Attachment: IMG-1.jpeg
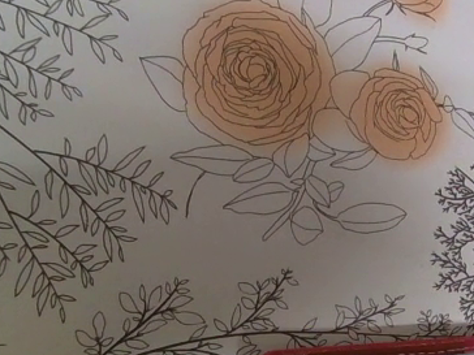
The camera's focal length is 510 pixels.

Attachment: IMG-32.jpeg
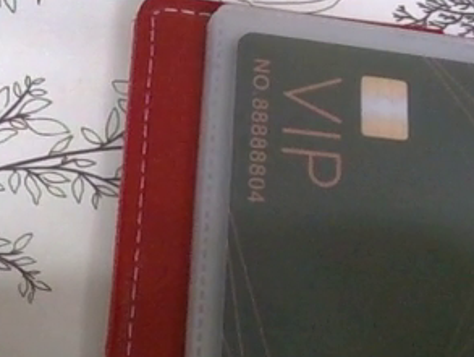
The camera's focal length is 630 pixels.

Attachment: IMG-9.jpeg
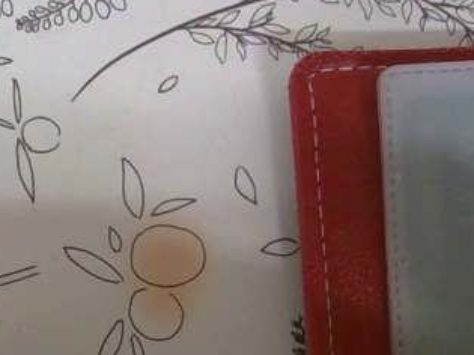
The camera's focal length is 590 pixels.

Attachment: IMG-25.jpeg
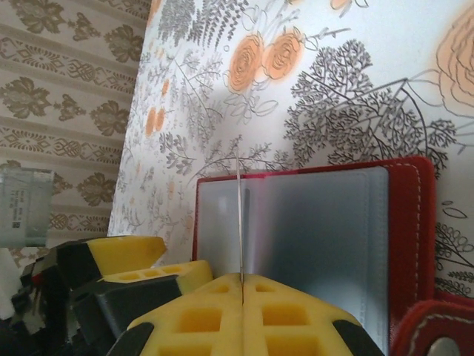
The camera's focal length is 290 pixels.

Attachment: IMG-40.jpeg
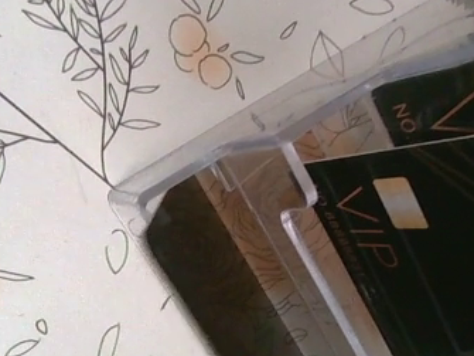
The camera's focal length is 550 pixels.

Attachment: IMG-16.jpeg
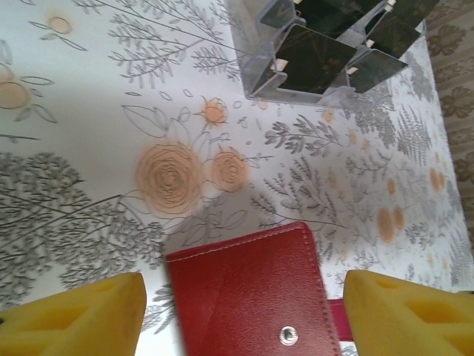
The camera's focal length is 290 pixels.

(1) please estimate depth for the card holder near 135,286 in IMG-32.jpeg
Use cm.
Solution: 9.8 centimetres.
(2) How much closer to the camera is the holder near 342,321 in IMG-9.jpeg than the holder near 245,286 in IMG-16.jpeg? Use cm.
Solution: 5.0 centimetres.
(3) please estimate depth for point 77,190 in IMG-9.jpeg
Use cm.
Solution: 10.0 centimetres.
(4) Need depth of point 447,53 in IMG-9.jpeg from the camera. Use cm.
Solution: 9.8 centimetres.
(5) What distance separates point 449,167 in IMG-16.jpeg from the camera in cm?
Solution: 53.5 centimetres.
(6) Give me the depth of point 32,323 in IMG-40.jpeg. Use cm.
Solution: 13.3 centimetres.
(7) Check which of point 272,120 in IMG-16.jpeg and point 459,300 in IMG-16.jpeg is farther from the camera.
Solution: Point 272,120 in IMG-16.jpeg.
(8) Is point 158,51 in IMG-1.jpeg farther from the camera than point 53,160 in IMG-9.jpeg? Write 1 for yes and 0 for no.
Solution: 1
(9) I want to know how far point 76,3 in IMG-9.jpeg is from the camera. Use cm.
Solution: 10.3 centimetres.
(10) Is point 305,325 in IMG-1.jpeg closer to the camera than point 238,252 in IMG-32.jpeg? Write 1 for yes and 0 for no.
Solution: 0
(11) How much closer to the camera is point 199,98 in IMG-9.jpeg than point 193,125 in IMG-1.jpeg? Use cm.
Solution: 2.6 centimetres.
